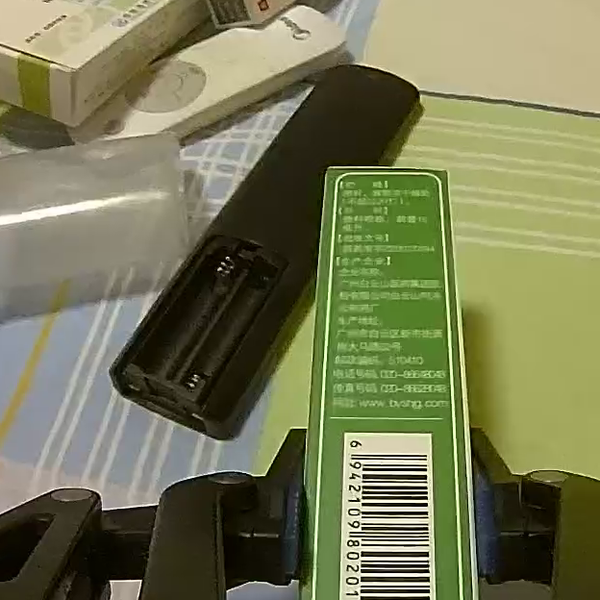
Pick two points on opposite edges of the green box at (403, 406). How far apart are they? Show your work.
Real size ≈ 2.6 cm
Opposite edges: (310, 406), (467, 406)
Size in the image = 467 − 310 = 157 px
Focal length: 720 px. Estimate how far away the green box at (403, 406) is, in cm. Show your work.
Depth = focal length × real size ÷ size in the image = 720 × 2.6 ÷ 157 = 11.9 cm
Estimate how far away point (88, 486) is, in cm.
17.8
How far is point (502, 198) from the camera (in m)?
0.247
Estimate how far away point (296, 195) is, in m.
0.230
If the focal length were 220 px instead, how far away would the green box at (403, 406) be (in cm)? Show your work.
Depth = focal length × real size ÷ size in the image = 220 × 2.6 ÷ 157 = 3.6 cm
